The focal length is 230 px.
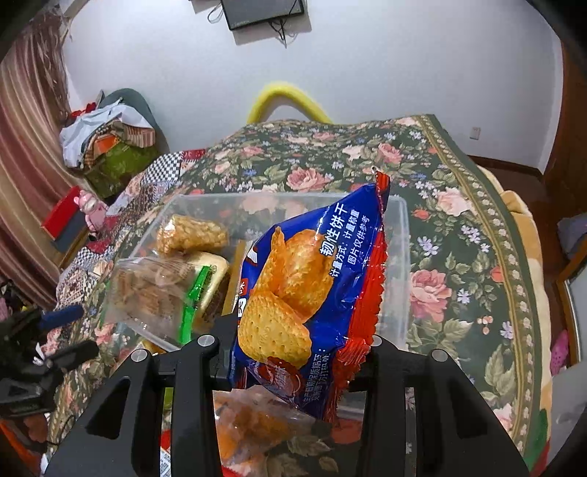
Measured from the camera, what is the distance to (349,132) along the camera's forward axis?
51.3 centimetres

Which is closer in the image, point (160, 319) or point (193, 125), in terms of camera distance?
point (160, 319)

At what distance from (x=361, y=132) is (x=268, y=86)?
90.9cm

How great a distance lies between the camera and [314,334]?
63 millimetres

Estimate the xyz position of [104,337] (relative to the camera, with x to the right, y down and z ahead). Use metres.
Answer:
(-0.262, 0.136, 0.228)

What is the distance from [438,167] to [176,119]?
5.100ft

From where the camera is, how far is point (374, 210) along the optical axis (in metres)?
0.069

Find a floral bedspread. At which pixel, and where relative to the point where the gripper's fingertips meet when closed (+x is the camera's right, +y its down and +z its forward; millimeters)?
(459,206), offset (217, -84, 94)

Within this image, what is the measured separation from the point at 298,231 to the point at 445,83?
1.476 m

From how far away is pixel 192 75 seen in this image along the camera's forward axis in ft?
3.292

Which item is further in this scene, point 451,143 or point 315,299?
point 451,143

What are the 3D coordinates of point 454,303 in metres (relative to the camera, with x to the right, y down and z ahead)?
(0.151, 0.054, 0.158)

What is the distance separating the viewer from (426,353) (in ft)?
0.463

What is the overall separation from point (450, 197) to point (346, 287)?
0.272 metres

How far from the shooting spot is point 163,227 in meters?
0.210

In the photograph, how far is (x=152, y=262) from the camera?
17.0 centimetres

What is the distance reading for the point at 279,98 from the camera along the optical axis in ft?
3.636

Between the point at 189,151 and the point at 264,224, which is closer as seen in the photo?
the point at 264,224
